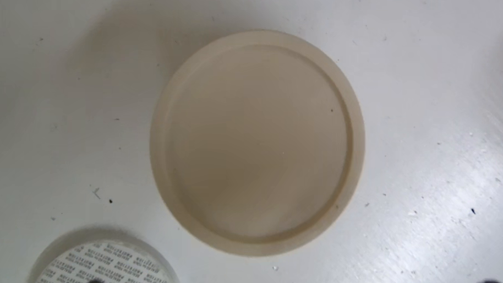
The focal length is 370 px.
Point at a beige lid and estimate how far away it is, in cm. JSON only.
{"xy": [258, 119], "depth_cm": 13.5}
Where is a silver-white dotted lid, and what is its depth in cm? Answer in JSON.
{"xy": [137, 276], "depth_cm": 21.4}
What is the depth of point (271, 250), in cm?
13.7
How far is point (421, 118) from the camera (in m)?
0.22
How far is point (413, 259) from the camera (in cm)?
22.0
